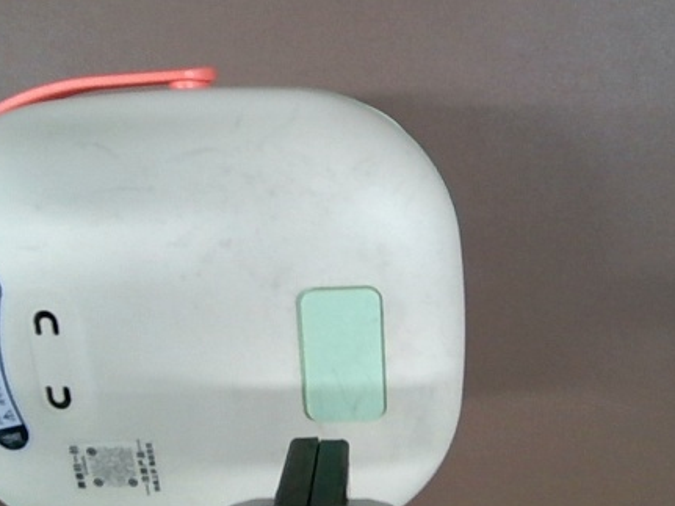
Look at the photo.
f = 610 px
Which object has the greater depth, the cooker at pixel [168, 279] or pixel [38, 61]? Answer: pixel [38, 61]
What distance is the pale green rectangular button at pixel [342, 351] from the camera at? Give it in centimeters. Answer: 18.8 centimeters
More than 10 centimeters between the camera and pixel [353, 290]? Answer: yes
